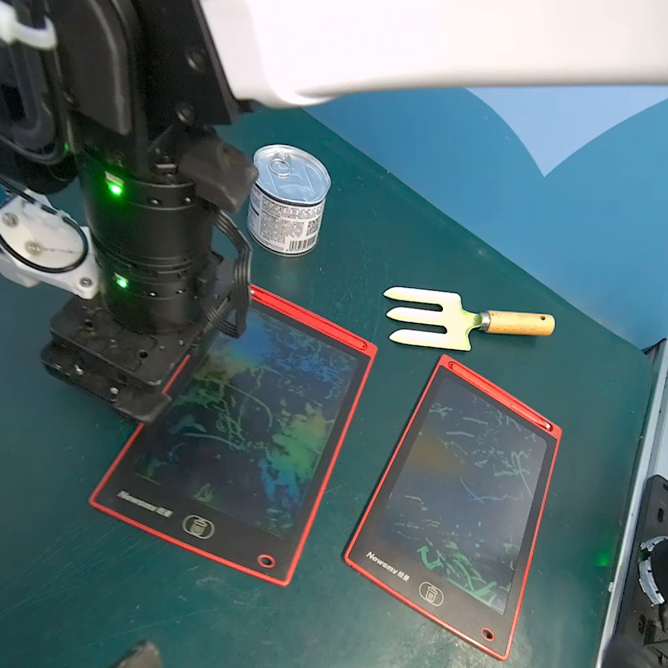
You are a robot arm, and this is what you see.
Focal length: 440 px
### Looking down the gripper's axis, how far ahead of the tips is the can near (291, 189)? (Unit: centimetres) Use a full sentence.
Counting only the direction the gripper points, the can near (291, 189) is ahead of the jaw tips by 37.3 centimetres.

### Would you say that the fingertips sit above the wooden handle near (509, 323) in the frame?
No.

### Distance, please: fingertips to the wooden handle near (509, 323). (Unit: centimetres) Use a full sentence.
The distance separating the wooden handle near (509, 323) from the fingertips is 42.3 centimetres.

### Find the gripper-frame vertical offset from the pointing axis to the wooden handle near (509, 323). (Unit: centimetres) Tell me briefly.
Shift 6.0 centimetres down.

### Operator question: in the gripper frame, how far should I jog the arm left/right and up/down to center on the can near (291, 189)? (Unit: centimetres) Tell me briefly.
It's 8.1 centimetres to the left and 6.6 centimetres up.

